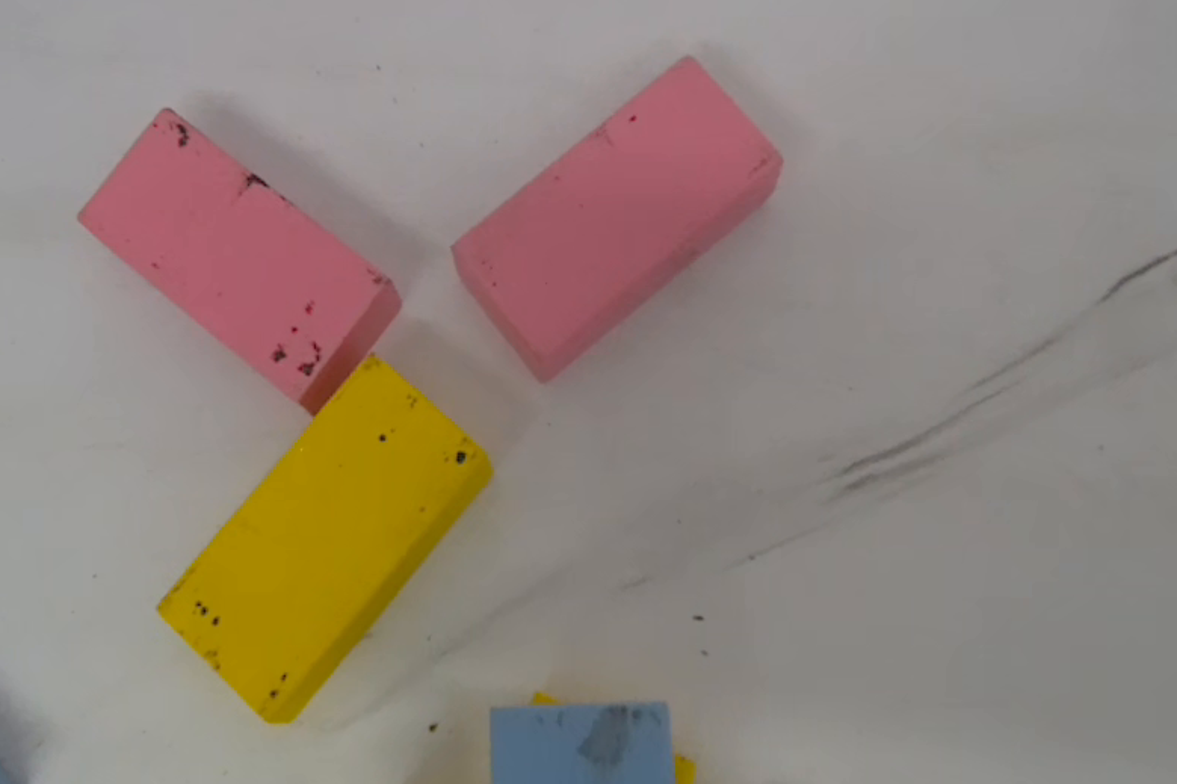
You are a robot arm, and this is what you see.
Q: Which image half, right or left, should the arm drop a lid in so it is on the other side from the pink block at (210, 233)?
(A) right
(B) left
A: A
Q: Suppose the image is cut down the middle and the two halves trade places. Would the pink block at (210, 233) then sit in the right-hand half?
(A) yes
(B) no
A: A
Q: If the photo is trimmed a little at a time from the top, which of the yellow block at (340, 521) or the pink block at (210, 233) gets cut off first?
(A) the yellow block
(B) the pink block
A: B
